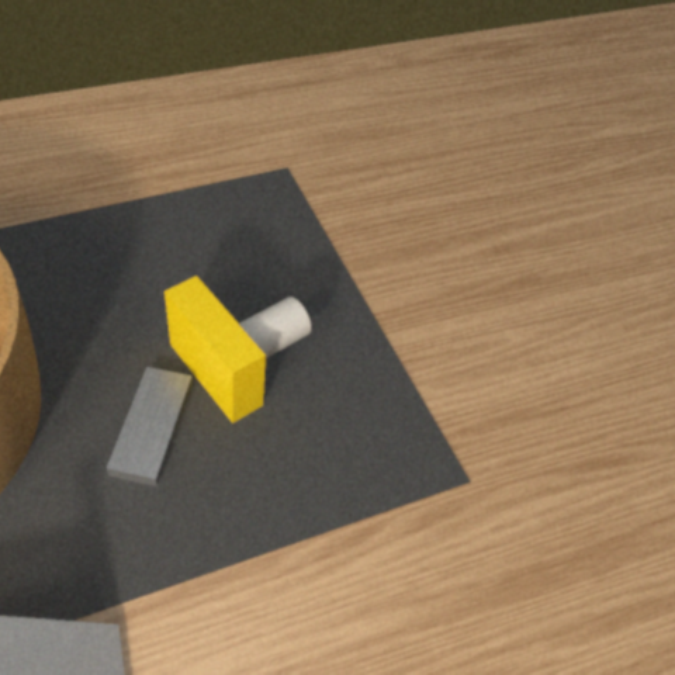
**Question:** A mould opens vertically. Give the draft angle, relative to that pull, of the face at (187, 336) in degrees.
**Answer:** 0°.

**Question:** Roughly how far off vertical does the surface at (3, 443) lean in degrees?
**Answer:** 4°.

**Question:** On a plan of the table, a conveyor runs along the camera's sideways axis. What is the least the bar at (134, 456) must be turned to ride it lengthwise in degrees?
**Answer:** 81°.

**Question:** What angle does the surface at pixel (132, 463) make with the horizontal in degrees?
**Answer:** 0°.

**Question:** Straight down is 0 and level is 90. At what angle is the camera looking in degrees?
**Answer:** 38°.

